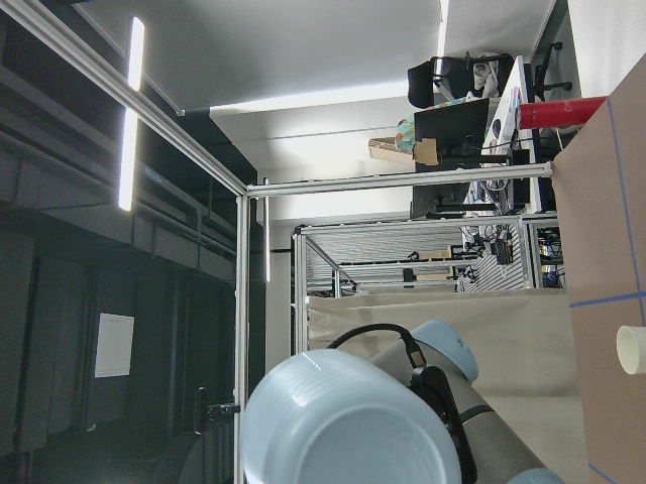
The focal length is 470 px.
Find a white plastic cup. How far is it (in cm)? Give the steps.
Location: (631, 337)
Endpoints: (631, 327), (631, 374)
Apparent span = 374 − 327 = 47 px
Real span ≈ 7.5 cm
Depth = focal length × real span / apparent span = 470 × 7.5 / 47 = 75.0 cm
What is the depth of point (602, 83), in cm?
119.2
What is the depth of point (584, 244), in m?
1.118
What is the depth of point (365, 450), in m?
0.183
